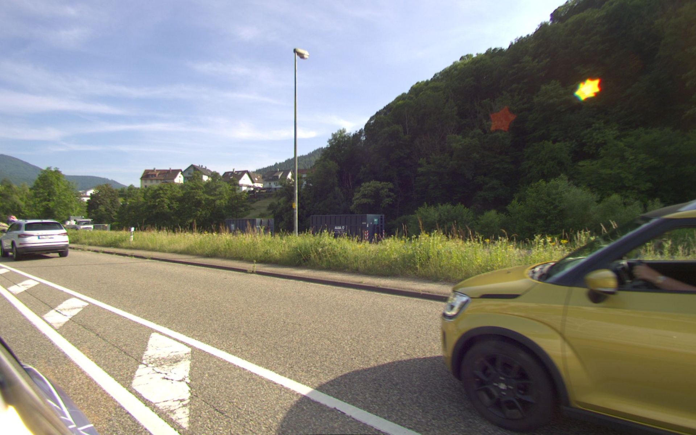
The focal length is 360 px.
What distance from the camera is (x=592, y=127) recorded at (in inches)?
2680

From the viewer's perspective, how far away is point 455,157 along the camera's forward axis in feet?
250

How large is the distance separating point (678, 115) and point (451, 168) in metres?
41.3

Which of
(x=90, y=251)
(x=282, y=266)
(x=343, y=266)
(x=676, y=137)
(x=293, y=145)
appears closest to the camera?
(x=343, y=266)

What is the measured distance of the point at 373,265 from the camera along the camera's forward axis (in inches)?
357

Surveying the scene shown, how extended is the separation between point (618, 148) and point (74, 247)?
237 feet

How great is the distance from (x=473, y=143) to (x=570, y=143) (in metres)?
17.9

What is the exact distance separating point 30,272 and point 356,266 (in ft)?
34.3

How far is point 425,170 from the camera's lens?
79.2m

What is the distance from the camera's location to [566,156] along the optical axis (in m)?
65.9

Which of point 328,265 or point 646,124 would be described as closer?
point 328,265

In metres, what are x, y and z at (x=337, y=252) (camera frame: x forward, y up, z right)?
(10.09, -0.99, -0.14)

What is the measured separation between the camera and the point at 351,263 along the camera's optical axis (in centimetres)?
955

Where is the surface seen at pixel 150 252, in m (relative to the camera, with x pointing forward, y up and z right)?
(17.40, -1.67, -9.24)

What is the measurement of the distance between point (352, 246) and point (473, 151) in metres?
73.1

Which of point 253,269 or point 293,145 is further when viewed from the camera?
point 293,145

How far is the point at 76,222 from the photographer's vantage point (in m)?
73.0

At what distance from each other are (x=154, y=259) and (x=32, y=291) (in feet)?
19.6

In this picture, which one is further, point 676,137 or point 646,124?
point 646,124

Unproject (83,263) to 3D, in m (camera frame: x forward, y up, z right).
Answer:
(13.81, -1.76, -9.88)

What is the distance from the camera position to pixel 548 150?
67749mm

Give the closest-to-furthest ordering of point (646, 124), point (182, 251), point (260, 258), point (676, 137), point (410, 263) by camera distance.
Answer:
point (410, 263), point (260, 258), point (182, 251), point (676, 137), point (646, 124)

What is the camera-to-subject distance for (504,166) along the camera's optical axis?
247 feet
